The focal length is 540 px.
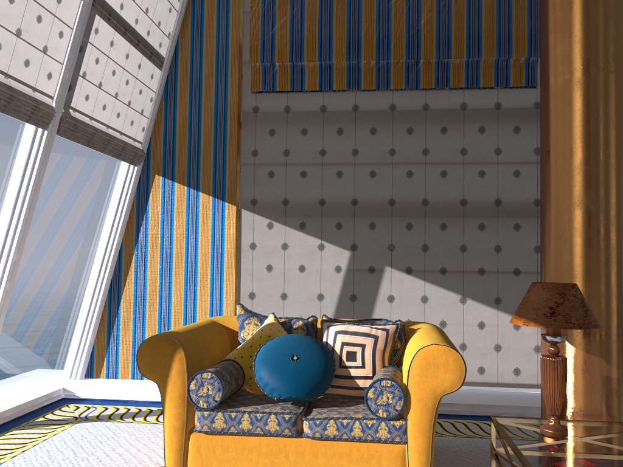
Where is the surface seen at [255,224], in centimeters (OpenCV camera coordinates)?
(-65, -14, 520)

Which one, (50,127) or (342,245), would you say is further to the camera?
(342,245)

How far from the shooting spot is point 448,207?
501cm

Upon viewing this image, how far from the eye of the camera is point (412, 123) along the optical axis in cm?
508

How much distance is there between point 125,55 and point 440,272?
335cm

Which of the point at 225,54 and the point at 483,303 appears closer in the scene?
the point at 483,303

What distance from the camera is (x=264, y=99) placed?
5.24 m

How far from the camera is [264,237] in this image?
204 inches

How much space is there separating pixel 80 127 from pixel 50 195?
25.3 m

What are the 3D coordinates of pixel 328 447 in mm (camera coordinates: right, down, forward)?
(28, 1128, 2916)

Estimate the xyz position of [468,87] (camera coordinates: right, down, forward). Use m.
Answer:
(1.35, -1.41, 4.99)

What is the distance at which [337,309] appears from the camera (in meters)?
5.08

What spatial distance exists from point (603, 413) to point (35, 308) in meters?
28.0

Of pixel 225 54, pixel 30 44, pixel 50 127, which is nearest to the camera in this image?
pixel 30 44

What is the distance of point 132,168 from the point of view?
5.20 meters

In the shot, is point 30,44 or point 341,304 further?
point 341,304

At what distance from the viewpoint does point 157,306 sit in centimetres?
522

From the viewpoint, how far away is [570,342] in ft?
10.4

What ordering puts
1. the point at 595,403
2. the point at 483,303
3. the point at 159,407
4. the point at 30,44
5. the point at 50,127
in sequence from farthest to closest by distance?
1. the point at 483,303
2. the point at 159,407
3. the point at 50,127
4. the point at 30,44
5. the point at 595,403

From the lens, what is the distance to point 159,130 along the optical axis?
17.4 feet

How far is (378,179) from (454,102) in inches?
39.6

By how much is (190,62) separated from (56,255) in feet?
81.3

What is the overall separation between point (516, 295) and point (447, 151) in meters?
1.46
